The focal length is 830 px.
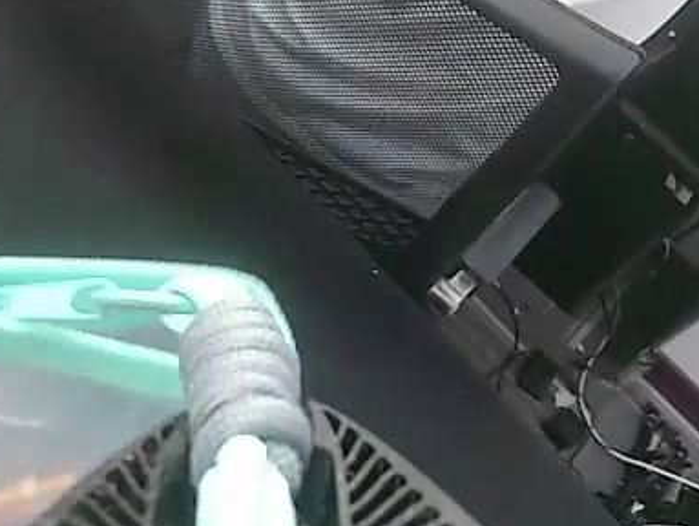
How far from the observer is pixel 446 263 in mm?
675

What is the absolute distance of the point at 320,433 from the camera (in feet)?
0.397

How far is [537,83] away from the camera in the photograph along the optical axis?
1.741ft

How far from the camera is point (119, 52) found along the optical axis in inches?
21.84

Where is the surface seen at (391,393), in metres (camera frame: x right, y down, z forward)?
(0.025, 0.076, 0.483)

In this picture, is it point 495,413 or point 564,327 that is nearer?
point 495,413

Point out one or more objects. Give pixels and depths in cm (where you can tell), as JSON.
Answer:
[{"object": "grey-wrapped teal zipper cord", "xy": [236, 366]}, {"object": "black mesh chair", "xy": [380, 79]}, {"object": "zipper slider", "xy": [90, 302]}, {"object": "dark desk", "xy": [690, 187], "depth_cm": 128.7}]

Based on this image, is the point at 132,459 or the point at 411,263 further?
the point at 411,263

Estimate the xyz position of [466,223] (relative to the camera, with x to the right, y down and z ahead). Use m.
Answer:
(0.089, -0.030, 0.640)

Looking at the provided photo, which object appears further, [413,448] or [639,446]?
[639,446]

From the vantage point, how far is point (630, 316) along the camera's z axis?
4.798 ft

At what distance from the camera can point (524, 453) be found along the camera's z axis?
0.504 m

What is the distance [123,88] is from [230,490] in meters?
0.472

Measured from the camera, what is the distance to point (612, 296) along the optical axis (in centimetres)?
147.1

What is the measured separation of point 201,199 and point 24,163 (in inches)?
4.08

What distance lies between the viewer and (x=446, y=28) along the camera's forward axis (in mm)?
555

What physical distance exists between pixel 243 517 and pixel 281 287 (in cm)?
39.5

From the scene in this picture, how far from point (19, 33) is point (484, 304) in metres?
1.032
